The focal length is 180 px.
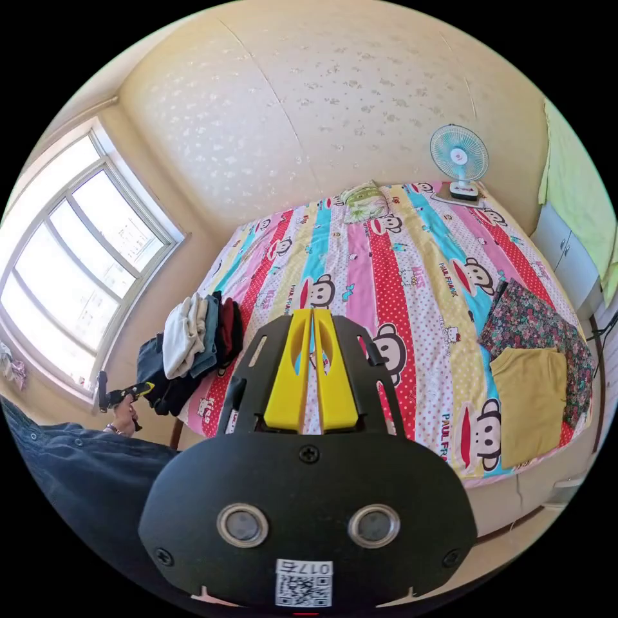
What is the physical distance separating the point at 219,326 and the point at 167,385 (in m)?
0.298

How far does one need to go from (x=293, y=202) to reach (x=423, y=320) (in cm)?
120.9

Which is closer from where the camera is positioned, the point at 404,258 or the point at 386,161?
the point at 404,258

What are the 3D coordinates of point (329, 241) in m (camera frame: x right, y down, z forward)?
(0.112, -0.353, 0.823)

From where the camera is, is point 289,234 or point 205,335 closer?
point 205,335

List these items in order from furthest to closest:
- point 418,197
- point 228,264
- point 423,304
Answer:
1. point 228,264
2. point 418,197
3. point 423,304

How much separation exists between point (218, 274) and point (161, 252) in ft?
2.710

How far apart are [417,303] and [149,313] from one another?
1.567 metres

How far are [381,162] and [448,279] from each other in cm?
90.6

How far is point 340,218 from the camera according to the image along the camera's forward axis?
2.991 feet

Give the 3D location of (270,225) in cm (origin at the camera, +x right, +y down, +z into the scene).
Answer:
(-25.4, -62.7, 117.3)

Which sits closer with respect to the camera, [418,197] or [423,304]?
[423,304]

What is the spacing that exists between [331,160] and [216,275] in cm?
103.9

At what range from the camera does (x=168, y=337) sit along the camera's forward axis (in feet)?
1.660

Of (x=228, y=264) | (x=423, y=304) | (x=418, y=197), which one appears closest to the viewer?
(x=423, y=304)

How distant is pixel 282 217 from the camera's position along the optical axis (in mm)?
1178

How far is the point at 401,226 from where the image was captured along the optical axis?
690 millimetres

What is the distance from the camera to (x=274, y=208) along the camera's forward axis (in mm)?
1261

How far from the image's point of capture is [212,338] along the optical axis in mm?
521

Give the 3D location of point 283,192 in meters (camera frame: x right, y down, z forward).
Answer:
(-0.169, -0.886, 1.138)

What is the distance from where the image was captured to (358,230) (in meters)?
0.792

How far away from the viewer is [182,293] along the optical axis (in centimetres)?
126.2

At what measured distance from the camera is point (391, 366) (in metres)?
0.414
